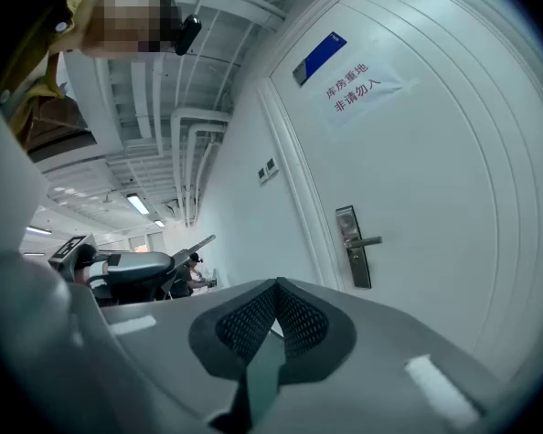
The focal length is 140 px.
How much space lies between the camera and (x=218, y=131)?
116.4 centimetres

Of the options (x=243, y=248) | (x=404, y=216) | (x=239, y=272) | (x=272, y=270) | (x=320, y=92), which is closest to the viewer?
(x=404, y=216)

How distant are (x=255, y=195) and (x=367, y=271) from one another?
2.657 ft

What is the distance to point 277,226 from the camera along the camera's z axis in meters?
0.848

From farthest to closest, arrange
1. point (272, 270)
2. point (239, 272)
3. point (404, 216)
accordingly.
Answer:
1. point (239, 272)
2. point (272, 270)
3. point (404, 216)

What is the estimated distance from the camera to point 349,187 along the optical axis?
0.454 metres

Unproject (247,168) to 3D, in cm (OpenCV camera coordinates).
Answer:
(-18.4, -36.3, 99.7)

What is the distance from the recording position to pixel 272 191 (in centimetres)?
81.4

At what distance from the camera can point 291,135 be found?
60.4cm

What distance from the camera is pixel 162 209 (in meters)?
2.763

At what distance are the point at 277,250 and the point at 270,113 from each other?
0.835 meters

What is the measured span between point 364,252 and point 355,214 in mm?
151

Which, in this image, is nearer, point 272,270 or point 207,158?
point 272,270

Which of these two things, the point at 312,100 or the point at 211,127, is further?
the point at 211,127

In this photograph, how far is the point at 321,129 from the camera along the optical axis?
48.2 centimetres

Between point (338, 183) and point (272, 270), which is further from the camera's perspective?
point (272, 270)

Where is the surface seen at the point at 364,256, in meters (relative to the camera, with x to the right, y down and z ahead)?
(0.347, 0.150, 0.448)

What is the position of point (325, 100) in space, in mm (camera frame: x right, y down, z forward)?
(210, -463, 422)

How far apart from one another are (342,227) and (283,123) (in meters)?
0.572

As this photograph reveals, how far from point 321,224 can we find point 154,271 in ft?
1.895

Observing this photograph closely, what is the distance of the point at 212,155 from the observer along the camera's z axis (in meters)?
1.656

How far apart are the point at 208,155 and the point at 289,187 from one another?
5.055 feet

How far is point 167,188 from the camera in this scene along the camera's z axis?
220.2 cm
